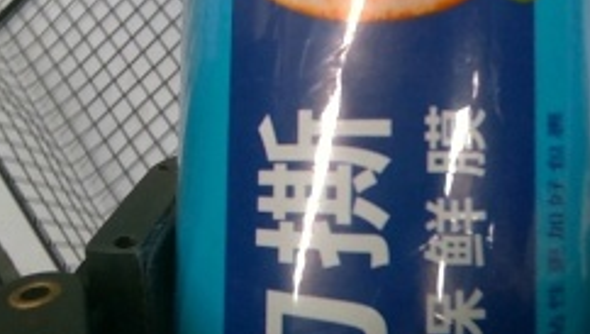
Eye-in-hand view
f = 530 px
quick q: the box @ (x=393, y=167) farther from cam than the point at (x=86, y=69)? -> No
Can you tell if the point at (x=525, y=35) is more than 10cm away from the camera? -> No
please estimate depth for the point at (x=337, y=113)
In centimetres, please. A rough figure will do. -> About 6cm
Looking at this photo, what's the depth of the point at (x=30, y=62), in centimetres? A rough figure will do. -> About 35cm
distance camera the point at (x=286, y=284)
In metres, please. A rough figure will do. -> About 0.06m
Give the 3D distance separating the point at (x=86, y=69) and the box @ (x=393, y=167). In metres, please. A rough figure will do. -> About 0.32m
